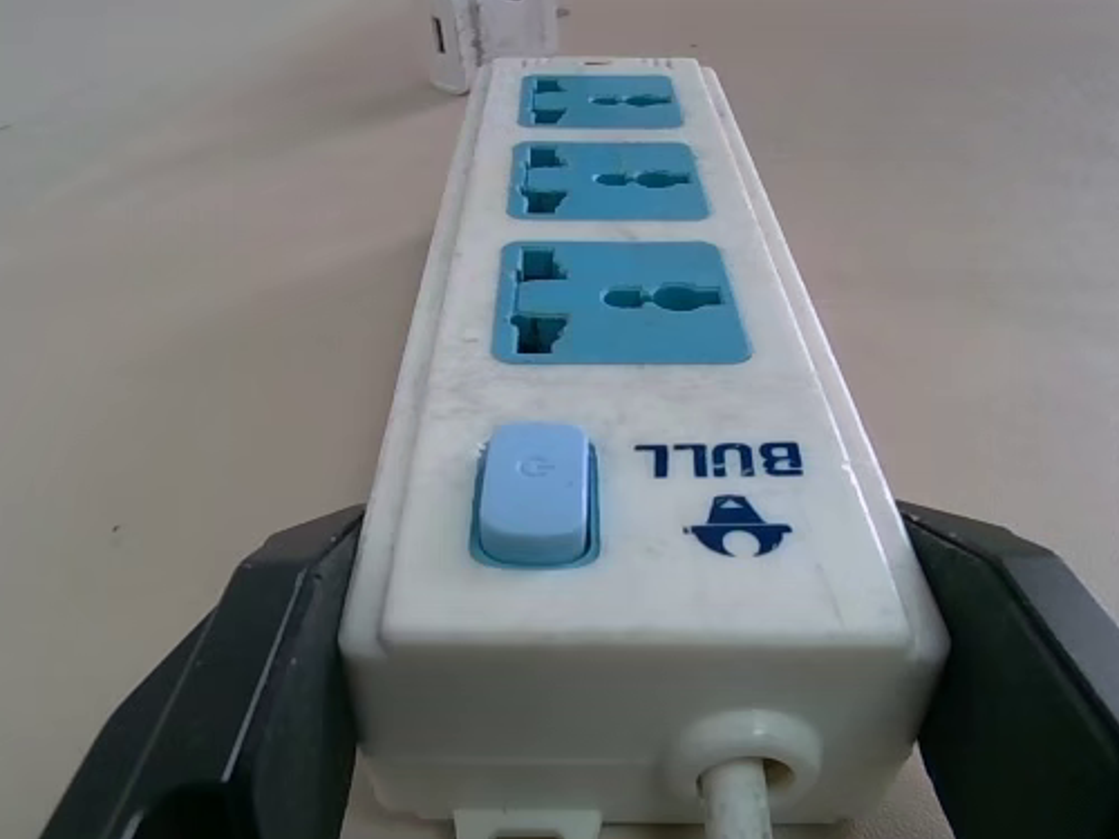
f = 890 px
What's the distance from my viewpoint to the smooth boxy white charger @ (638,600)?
79 millimeters
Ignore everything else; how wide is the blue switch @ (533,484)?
11 millimeters
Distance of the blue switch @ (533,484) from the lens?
85 millimeters
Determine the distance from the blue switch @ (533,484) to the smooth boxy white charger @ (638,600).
15 millimeters
